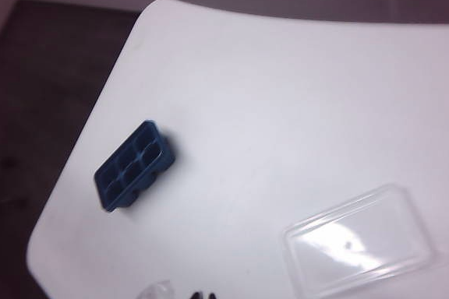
Q1. If you kept only the pixel columns with index below width / 2, would the lid still be visible?
A1. No.

Q2. To tow the lid toward the nearer side edge of the picture, do you pull it left?
A2. No.

